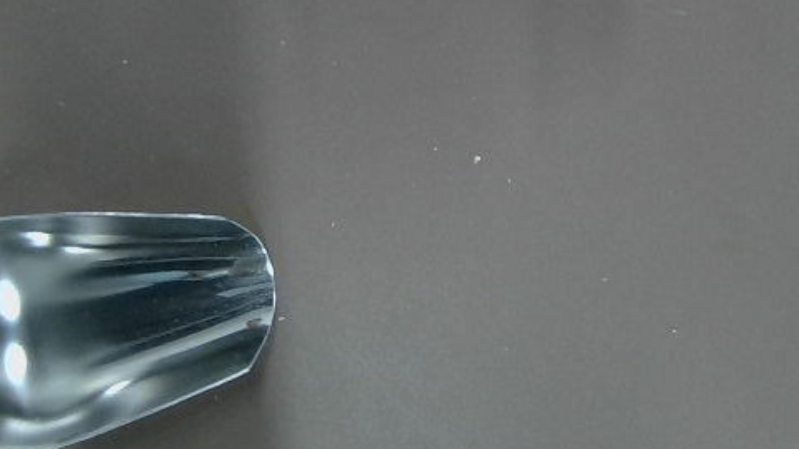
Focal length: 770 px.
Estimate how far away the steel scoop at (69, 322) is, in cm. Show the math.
Real span ≈ 9.5 cm
Endpoints: (63, 213), (76, 441)
Span in pixels = √((76 - 63)² + (441 - 213)²) = 228 px
Distance from the camera = focal length × real span / span in pixels = 770 × 9.5 / 228 = 32.1 cm
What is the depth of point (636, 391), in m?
0.355
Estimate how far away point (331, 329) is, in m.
0.351
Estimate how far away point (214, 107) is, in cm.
34.0
